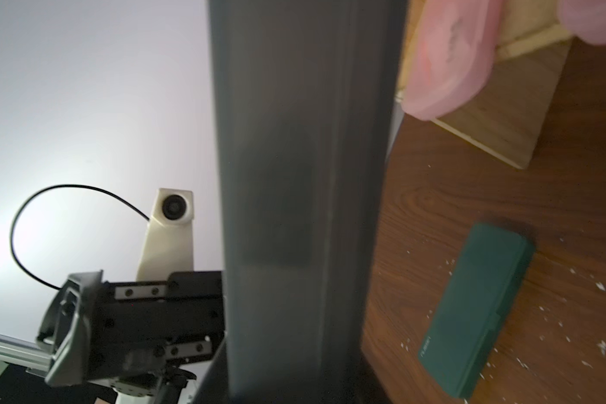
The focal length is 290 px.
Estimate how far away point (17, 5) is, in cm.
59.9
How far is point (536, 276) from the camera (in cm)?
32.5
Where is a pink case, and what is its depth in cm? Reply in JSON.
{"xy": [459, 71], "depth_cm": 20.7}
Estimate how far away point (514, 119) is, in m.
0.365
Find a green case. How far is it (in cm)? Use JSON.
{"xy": [494, 259], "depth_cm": 35.1}
